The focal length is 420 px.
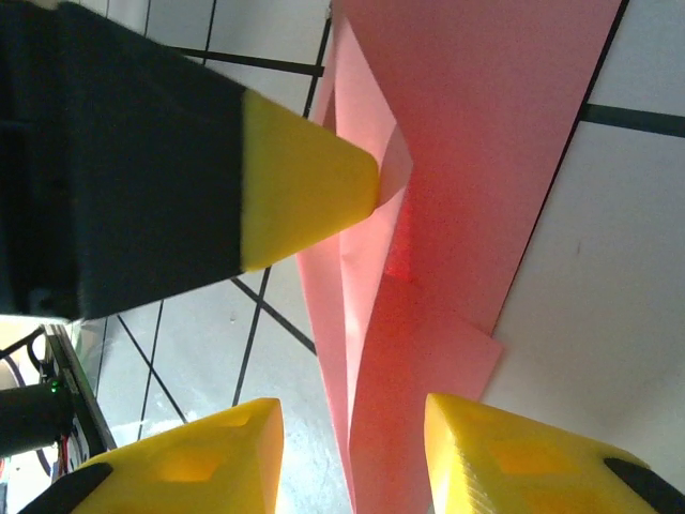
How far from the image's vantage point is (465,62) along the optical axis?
0.390 feet

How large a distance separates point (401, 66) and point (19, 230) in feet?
0.372

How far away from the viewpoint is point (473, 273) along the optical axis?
0.117 metres

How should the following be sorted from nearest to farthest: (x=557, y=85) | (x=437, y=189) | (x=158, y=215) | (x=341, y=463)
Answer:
(x=158, y=215) < (x=557, y=85) < (x=437, y=189) < (x=341, y=463)

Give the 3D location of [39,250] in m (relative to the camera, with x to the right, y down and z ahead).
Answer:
(-0.051, -0.002, 0.070)

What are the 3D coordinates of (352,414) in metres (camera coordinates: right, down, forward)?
(0.004, 0.053, 0.146)

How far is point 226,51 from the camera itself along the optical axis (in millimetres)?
214

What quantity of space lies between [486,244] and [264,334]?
0.111m

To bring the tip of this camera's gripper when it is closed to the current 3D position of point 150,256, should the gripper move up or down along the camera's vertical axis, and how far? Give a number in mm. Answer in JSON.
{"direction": "up", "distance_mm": 35}

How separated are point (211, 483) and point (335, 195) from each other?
0.061m

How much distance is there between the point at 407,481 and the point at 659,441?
0.071 metres

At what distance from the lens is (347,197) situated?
0.324 ft

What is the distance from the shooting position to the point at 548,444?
6.7 centimetres

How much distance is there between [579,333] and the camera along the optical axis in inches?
3.87

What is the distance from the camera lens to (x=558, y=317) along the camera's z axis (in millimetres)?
102

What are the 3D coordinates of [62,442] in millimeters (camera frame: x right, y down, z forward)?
(-269, 175, 403)

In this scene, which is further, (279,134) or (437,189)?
(437,189)

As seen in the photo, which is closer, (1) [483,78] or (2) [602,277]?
(2) [602,277]

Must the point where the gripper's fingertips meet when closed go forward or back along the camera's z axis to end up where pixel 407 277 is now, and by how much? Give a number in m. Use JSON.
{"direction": "forward", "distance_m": 0.040}

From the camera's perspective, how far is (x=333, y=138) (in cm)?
9.1

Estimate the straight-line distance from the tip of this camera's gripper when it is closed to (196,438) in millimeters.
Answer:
35

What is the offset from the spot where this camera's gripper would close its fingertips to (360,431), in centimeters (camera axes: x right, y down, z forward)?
(0.4, 2.4, 5.2)

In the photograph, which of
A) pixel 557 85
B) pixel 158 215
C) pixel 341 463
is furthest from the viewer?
pixel 341 463

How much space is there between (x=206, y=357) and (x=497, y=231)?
0.175 meters

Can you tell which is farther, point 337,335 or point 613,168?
point 337,335

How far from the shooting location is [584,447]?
0.215 ft

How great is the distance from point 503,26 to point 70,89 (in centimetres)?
10.3
